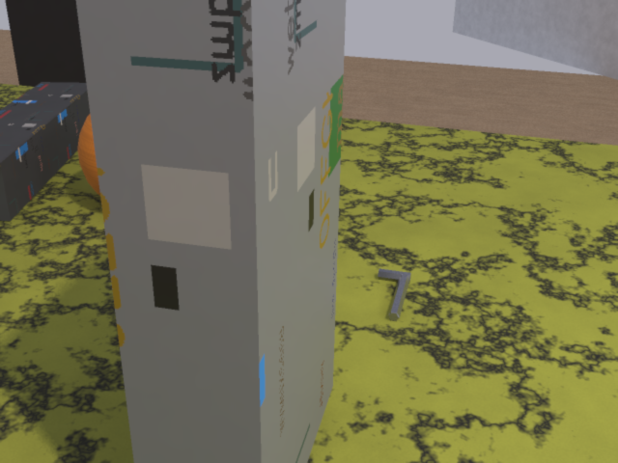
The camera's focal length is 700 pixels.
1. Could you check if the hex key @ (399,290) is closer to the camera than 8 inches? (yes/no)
no
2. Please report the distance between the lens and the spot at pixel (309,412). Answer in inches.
9.8 inches
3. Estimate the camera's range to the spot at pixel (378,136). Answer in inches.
23.7 inches
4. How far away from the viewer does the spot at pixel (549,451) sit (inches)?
10.4 inches
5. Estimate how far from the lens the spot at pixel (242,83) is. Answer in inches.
5.6 inches
